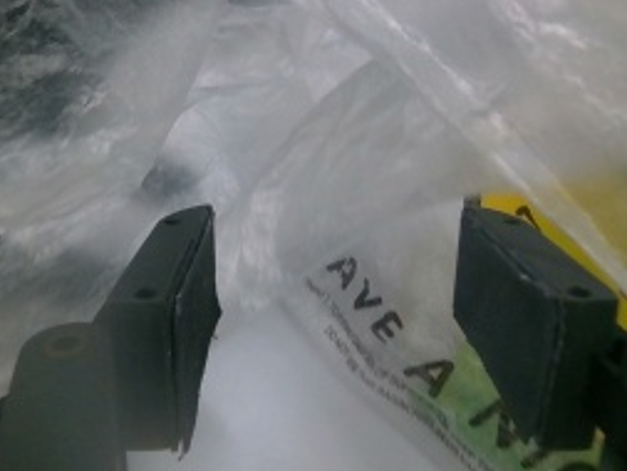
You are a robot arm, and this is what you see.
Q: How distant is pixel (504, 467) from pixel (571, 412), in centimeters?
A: 10.5
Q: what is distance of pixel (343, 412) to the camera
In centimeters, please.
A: 19.9
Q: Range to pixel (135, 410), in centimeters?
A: 7.3
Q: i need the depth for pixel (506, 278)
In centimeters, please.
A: 8.4
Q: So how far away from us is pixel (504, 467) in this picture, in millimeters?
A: 168
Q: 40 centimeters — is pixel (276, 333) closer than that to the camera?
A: yes
